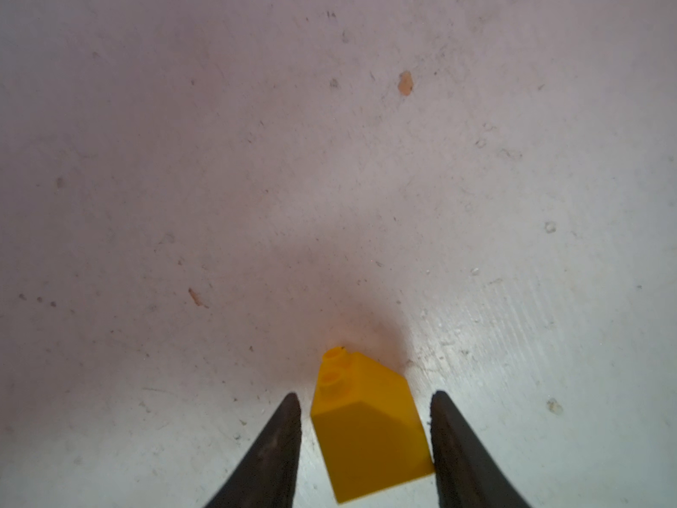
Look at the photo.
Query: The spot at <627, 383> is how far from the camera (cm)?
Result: 10.9
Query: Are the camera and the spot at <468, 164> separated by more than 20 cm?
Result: no
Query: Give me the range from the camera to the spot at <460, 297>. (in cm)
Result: 10.8
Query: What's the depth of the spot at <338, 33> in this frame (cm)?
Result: 10.1
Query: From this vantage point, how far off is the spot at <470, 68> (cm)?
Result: 10.0
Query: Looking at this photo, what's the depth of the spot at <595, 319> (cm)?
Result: 10.7
